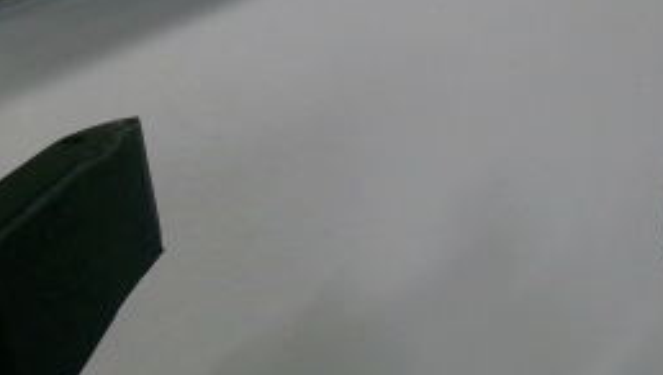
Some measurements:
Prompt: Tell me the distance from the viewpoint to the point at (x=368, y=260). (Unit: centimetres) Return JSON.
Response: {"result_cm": 15.1}

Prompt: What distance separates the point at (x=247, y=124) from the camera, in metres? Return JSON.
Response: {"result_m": 0.175}

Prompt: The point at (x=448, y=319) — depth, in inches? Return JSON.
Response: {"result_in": 5.6}

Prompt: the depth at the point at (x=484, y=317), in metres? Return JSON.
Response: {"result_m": 0.143}

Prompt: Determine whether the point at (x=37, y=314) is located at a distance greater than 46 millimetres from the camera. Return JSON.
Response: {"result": true}

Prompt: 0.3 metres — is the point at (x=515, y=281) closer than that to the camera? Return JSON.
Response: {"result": true}

